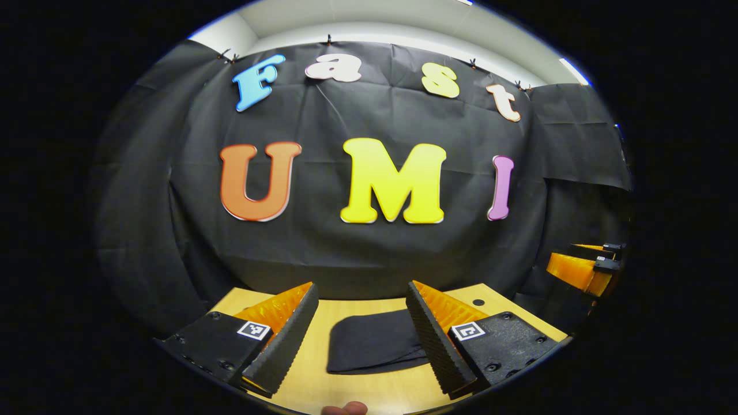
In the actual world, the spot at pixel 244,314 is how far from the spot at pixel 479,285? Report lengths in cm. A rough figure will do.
87 cm

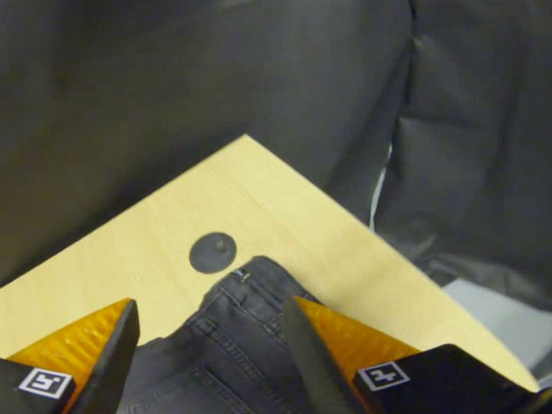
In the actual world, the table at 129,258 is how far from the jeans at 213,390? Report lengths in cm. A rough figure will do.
21 cm

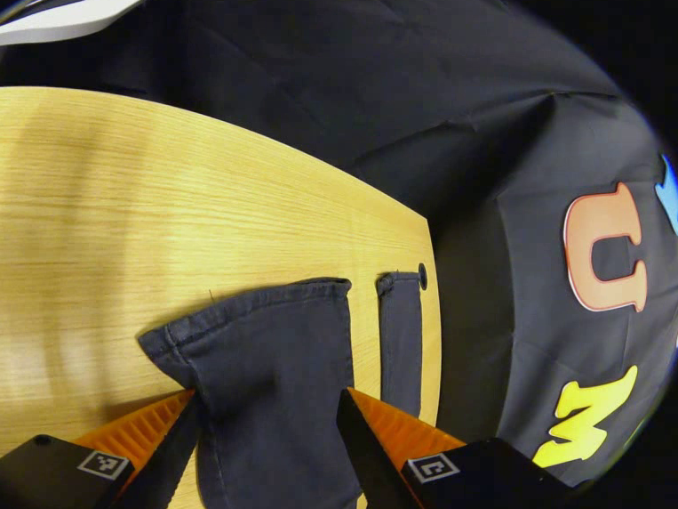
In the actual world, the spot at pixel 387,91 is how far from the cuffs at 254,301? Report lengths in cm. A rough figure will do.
58 cm

